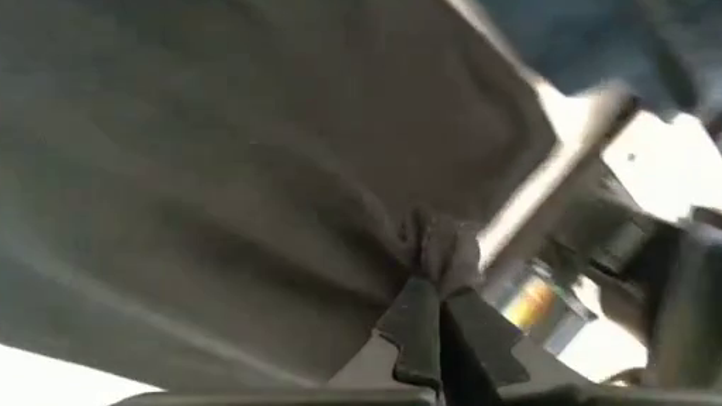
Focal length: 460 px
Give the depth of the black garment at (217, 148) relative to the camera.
18.4 centimeters
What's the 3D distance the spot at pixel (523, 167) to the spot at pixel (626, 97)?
7.2 centimeters
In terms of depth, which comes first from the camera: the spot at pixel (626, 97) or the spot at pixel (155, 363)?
The spot at pixel (155, 363)
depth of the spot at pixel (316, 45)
18.3 centimeters
